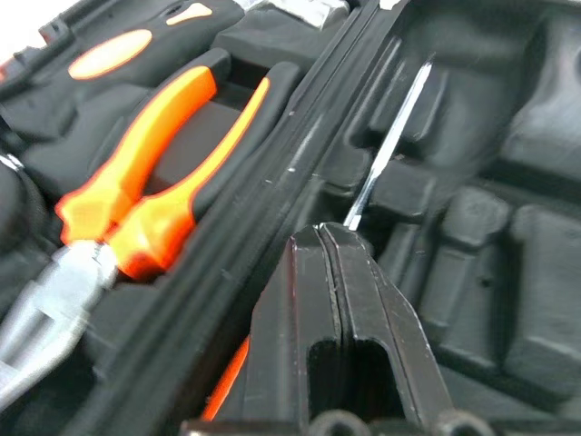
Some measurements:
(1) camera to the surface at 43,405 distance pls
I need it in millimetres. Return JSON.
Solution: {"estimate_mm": 87}
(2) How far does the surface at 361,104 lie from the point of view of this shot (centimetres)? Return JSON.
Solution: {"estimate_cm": 12.6}
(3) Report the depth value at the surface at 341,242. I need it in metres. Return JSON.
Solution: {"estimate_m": 0.084}
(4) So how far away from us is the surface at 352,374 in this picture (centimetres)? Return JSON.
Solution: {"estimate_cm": 6.0}
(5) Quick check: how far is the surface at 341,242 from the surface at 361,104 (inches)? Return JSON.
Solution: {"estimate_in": 2.5}
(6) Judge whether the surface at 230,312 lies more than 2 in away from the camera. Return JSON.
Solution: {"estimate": true}
